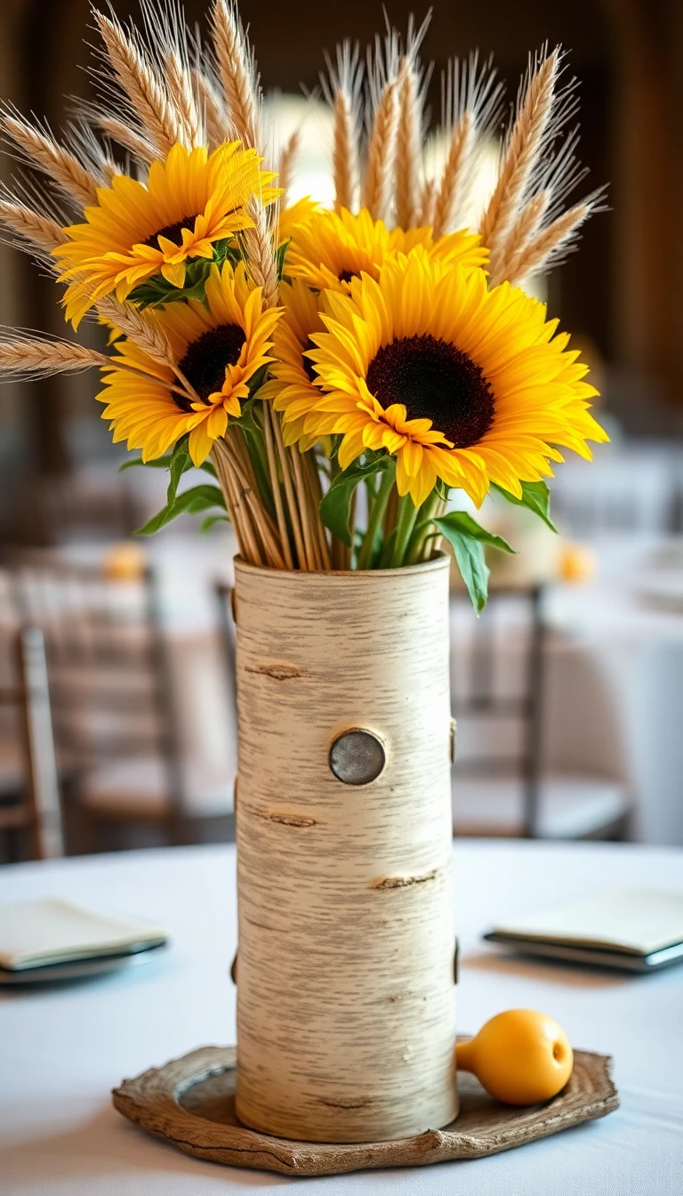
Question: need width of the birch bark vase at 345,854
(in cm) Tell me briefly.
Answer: 9.9cm wide.

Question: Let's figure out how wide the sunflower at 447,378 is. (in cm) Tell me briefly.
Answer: 14.1cm wide.

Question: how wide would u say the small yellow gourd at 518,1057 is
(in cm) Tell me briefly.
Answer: 4.7cm

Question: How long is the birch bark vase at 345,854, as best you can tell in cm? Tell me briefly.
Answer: About 26.5cm, I think.

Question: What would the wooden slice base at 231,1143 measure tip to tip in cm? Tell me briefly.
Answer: Somewhere around 24.0cm.

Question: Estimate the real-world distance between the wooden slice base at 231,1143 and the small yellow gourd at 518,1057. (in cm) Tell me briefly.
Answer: About 15.0cm, straight-line.

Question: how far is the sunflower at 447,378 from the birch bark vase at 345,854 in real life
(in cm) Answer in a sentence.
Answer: It comes to 22.5cm.

